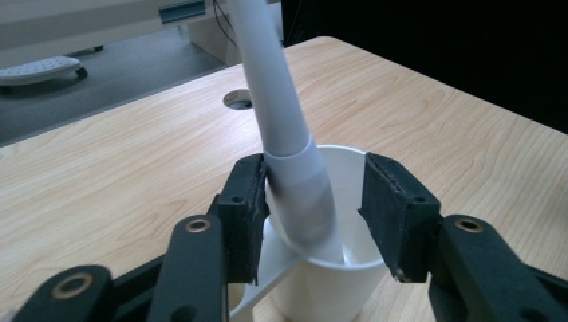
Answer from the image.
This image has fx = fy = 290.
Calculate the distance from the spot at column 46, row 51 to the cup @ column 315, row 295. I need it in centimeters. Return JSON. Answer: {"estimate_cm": 129.9}
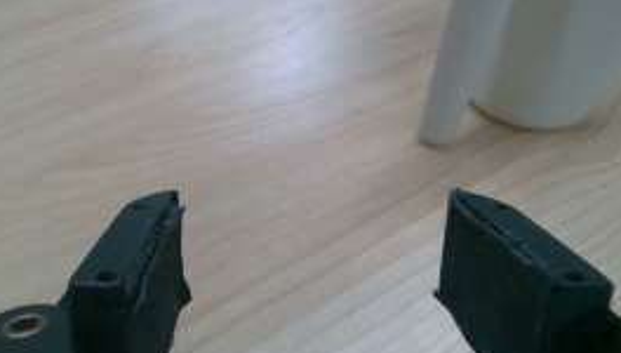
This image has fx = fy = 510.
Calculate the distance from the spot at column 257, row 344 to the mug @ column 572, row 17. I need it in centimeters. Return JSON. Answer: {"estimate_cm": 18.1}
